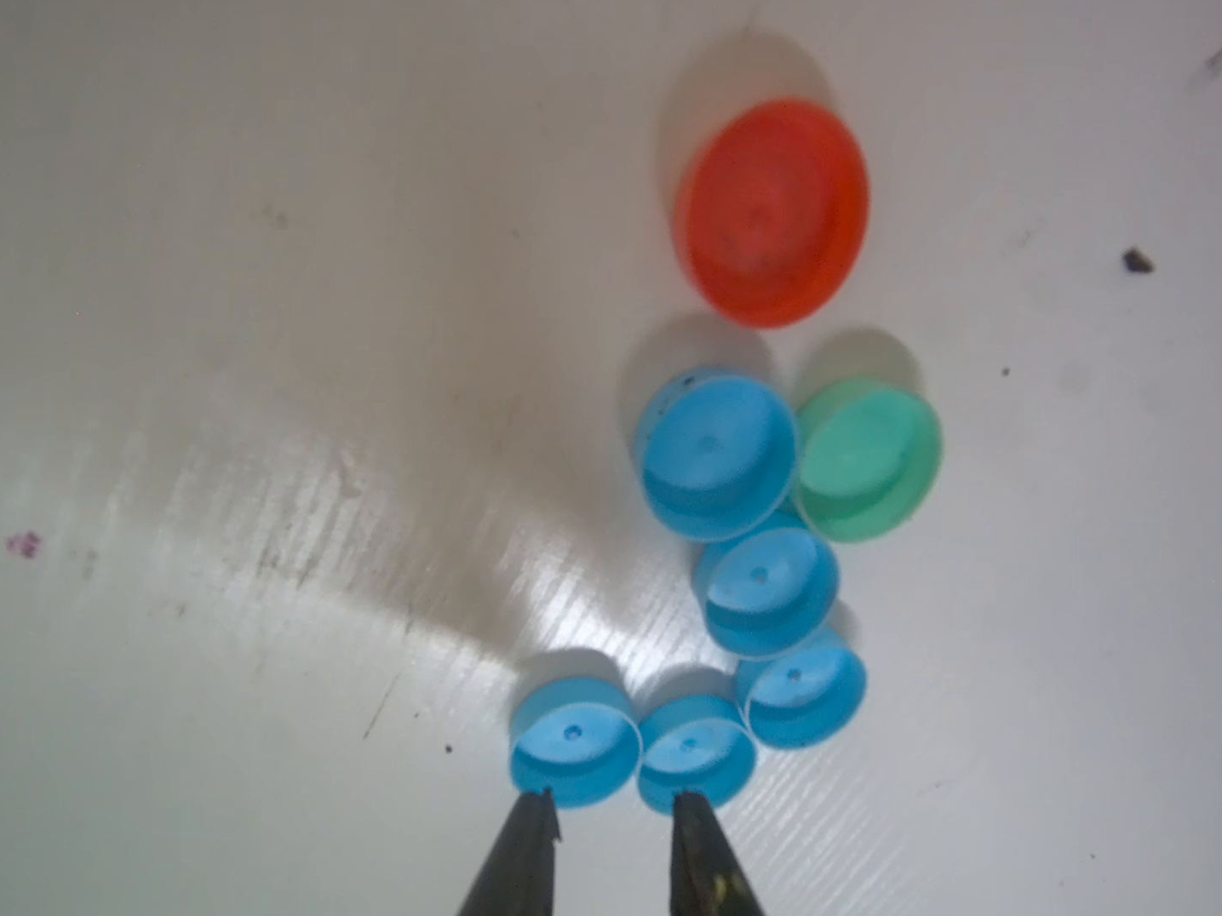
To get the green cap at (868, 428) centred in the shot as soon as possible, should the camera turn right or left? Right
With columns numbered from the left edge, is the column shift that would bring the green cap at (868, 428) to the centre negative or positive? Negative
